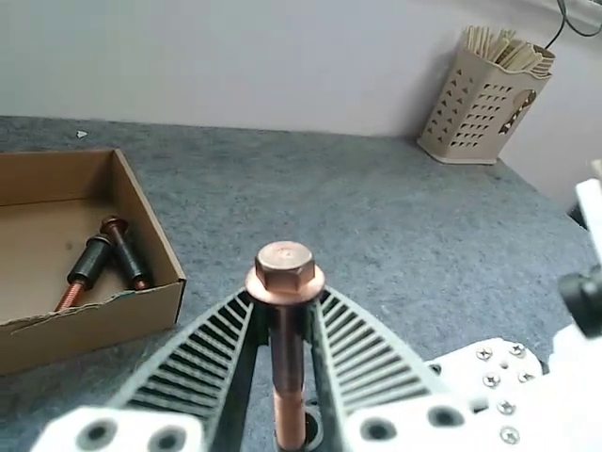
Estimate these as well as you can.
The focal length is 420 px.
How far back from the lens is the bolt near <287, 340>? Spell it out. Answer: eleven centimetres
How much distance lies between point <140, 234> and the bolt near <287, 340>, point to point? Spell it out. Answer: twenty-four centimetres
Let me know the depth of point <307, 143>. Spell it out. Answer: fifty-seven centimetres
Which has the larger depth value, point <132, 196> or point <431, 220>? Answer: point <431, 220>
Point <113, 391> is how far from the camera? Spell it out. Answer: twenty-six centimetres
